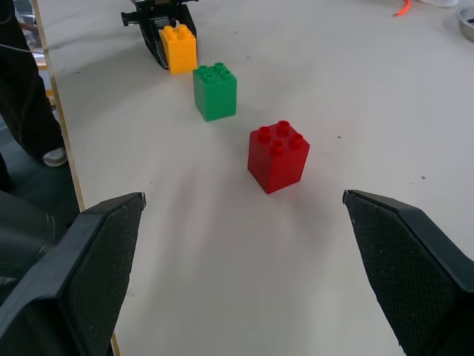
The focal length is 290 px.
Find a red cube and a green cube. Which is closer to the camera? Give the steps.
Red cube: pixel (278, 150), depth ≈ 18.4 cm
Green cube: pixel (215, 81), depth ≈ 24.7 cm
Compare the depths: 18.4 < 24.7
Closer to the camera: red cube
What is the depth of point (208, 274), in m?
0.167
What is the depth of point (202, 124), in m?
0.264
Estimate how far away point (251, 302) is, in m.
0.157
